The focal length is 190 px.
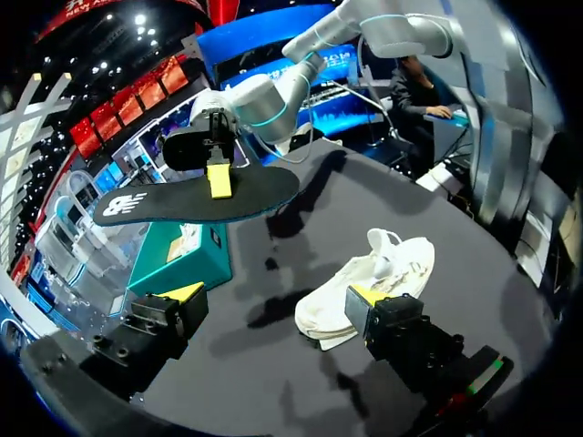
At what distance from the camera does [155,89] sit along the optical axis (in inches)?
141.04

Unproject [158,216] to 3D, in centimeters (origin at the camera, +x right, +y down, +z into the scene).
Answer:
(-12.5, -0.2, 16.0)

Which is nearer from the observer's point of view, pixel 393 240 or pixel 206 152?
pixel 206 152

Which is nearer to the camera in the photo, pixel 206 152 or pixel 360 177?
pixel 206 152

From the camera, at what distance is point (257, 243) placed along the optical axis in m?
0.557

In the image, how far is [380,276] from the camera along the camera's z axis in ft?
0.728

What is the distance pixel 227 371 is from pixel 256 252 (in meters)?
0.330

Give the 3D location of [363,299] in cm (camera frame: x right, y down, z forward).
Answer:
(3.9, 4.1, 8.5)

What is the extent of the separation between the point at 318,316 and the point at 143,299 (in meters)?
0.234

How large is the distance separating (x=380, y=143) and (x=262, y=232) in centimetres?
221.6

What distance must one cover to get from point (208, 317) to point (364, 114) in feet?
9.532

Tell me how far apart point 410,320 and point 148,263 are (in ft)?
2.349

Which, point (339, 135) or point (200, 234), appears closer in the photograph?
point (200, 234)

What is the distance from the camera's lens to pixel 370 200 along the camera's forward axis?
51.2 centimetres

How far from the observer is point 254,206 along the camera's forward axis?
0.643 feet

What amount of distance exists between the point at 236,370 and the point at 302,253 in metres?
0.317

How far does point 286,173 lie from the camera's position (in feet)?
0.798

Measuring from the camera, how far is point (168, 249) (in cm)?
70.0

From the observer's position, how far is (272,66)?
72.73 inches

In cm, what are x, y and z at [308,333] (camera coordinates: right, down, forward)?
(3.5, 18.0, 26.0)

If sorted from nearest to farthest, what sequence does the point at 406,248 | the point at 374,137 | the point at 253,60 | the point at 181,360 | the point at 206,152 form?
the point at 206,152 → the point at 406,248 → the point at 181,360 → the point at 253,60 → the point at 374,137

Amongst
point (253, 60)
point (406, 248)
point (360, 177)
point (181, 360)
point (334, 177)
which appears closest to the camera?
point (406, 248)

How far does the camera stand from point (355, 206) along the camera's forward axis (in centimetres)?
52.1
